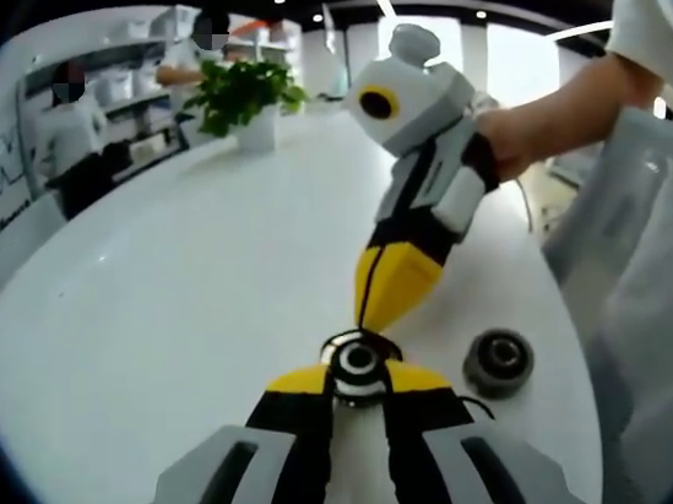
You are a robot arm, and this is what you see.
I'd like to know which is nearer the camera: the point at x=331, y=331 or the point at x=323, y=277.
Answer: point at x=331, y=331
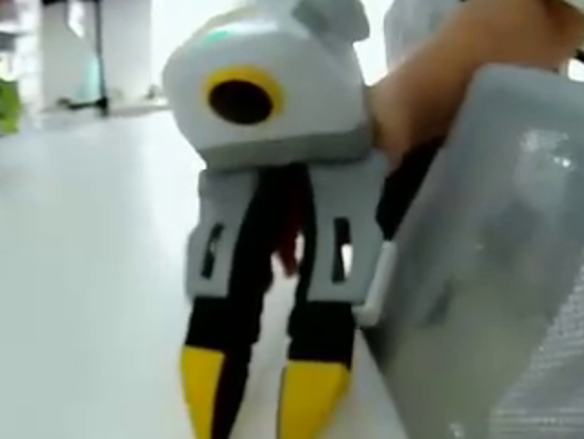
I'd like to know which is nearer the camera: the point at x=499, y=285 or the point at x=364, y=350.
Answer: point at x=499, y=285
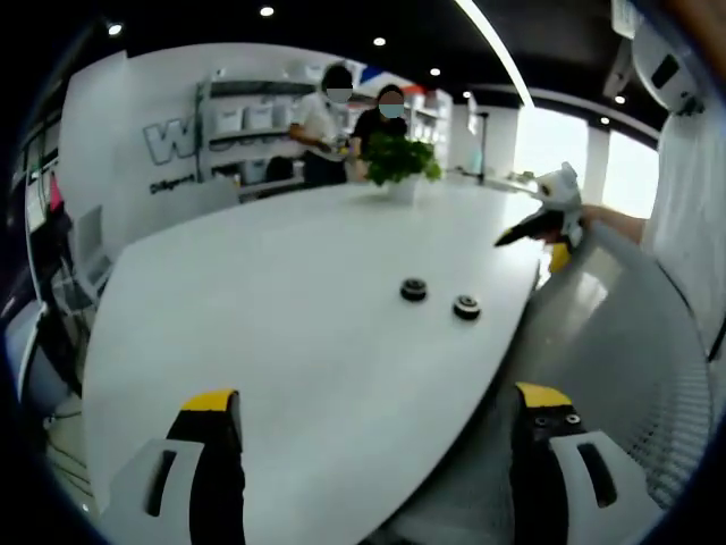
I'd like to know which is nearer the camera: the leafy green plant near x=397, y=159 or the point at x=398, y=370.
Answer: point at x=398, y=370
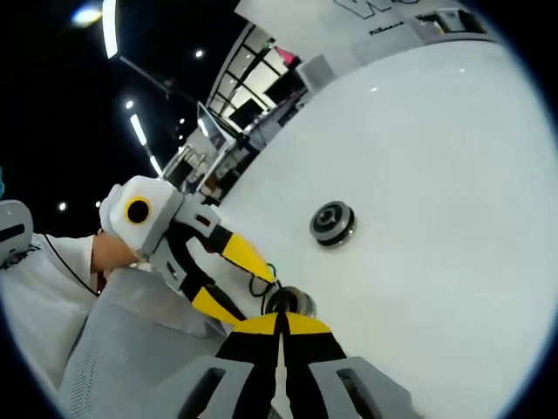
I'd like to know which is nearer the camera: the metal wheel near x=289, y=302 or the point at x=301, y=218.
Answer: metal wheel near x=289, y=302
